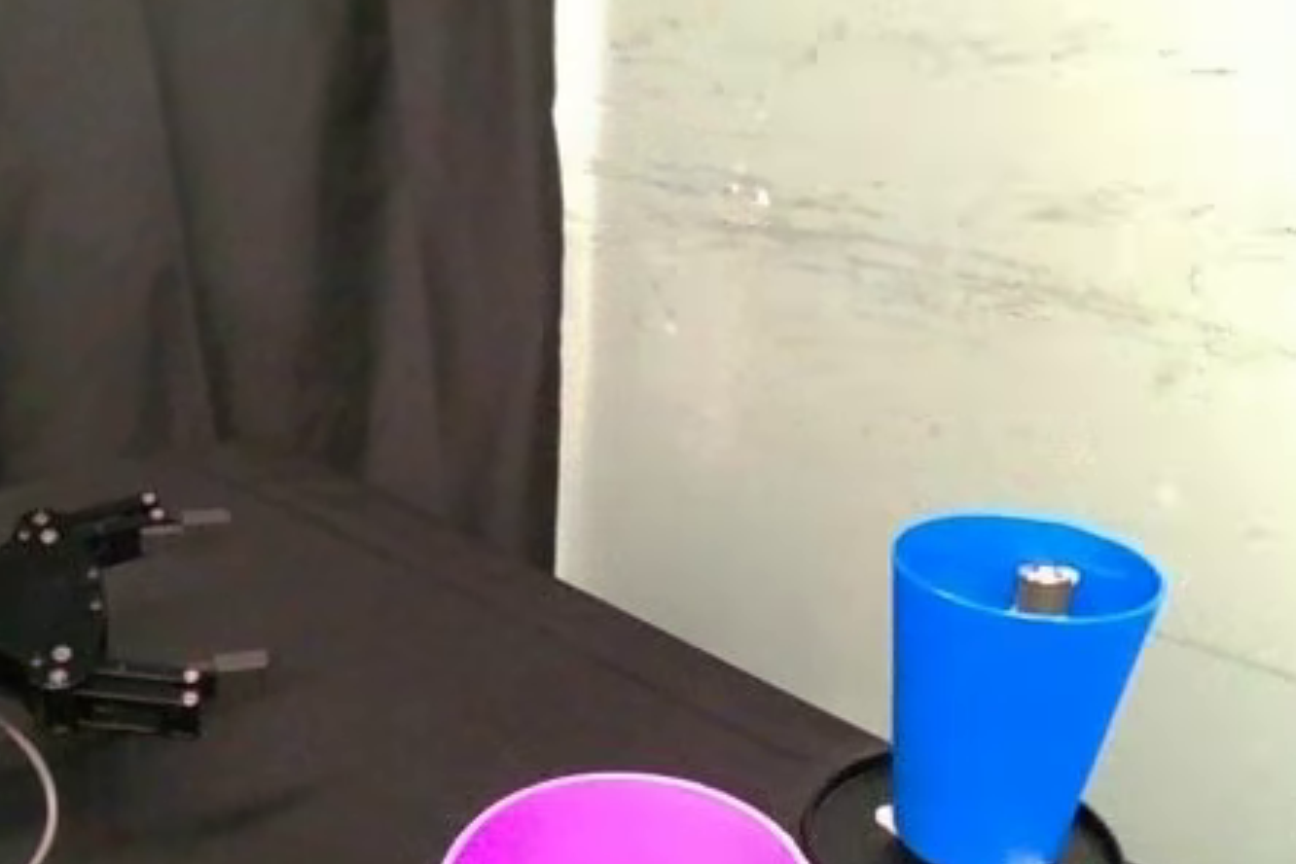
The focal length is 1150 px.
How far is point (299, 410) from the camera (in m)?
0.945
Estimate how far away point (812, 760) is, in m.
0.516
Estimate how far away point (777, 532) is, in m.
0.929
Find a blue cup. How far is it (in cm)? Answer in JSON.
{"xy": [1008, 693], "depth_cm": 26.6}
